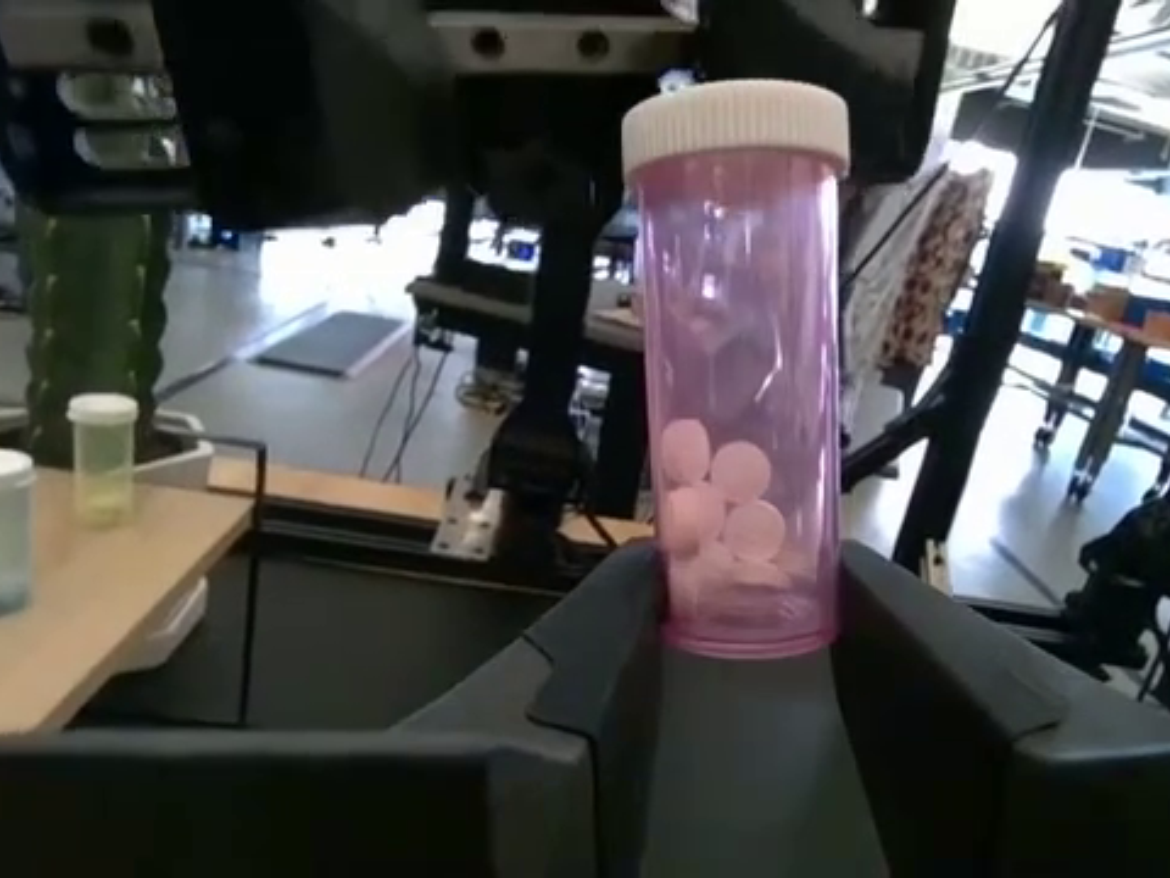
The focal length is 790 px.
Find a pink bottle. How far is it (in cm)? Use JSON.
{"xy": [734, 145], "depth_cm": 8.9}
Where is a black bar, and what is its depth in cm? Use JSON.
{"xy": [1015, 267], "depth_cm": 65.8}
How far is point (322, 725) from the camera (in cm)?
48.6
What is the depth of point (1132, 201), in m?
4.620
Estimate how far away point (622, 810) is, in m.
0.077
